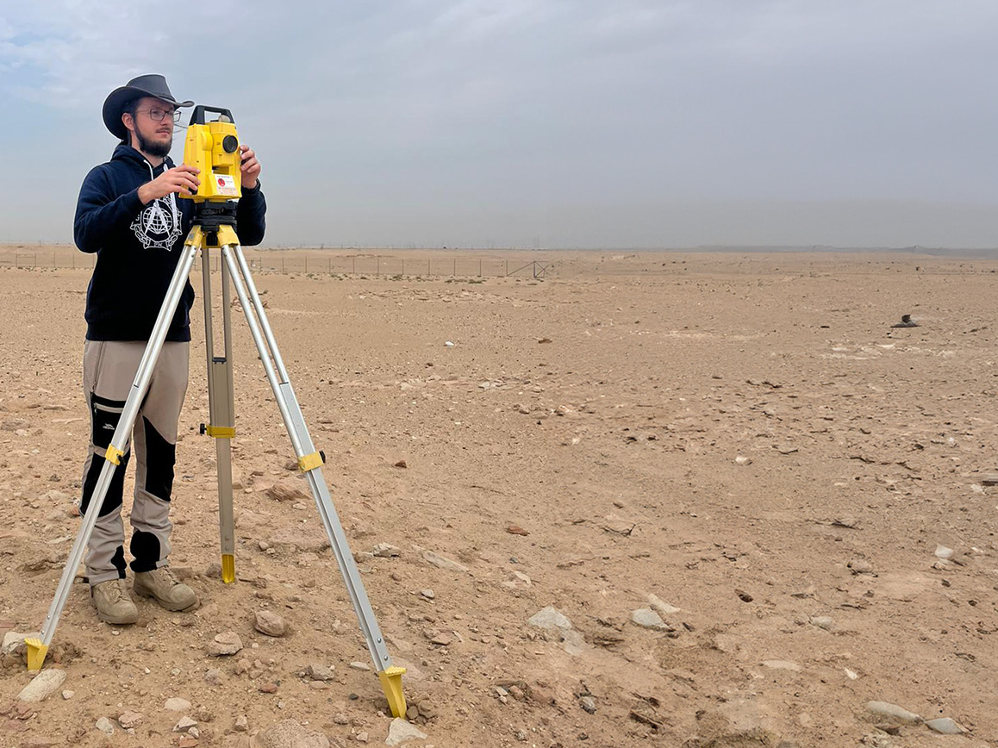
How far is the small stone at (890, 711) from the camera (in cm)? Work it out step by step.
Edges: (868, 714), (921, 717)
Real span ≈ 23.9 cm
Span in the image = √((921 − 868)² + (717 − 714)²) = 53 px
Focal length ≈ 810 px
Distance = focal length × real span ÷ span in the image = 810 × 23.9 ÷ 53 = 365.3 cm
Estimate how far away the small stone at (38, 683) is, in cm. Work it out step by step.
Edges: (26, 702), (61, 669)
Real span ≈ 20.2 cm
Span in the image = √((61 − 26)² + (702 − 669)²) = 48 px
Distance = focal length × real span ÷ span in the image = 810 × 20.2 ÷ 48 = 340.9 cm
